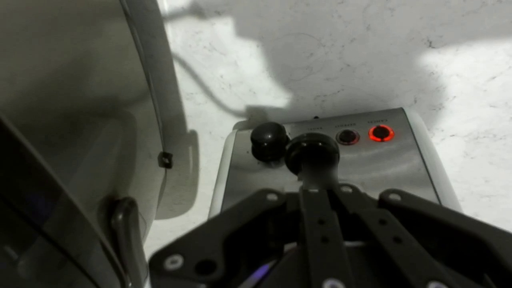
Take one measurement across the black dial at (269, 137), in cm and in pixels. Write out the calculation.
Actual size ≈ 2.8 cm
Opposite edges: (268, 122), (272, 161)
Apparent size = √((272 − 268)² + (161 − 122)²) = 39 px
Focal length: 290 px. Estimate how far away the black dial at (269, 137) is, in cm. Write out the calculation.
Distance from the camera = focal length × actual size / apparent size = 290 × 2.8 / 39 = 20.8 cm
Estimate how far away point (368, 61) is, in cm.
21.5
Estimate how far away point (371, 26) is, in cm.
19.7
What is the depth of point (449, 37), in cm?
19.8
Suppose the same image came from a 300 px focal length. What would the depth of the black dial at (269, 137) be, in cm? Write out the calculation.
Distance from the camera = focal length × actual size / apparent size = 300 × 2.8 / 39 = 21.5 cm
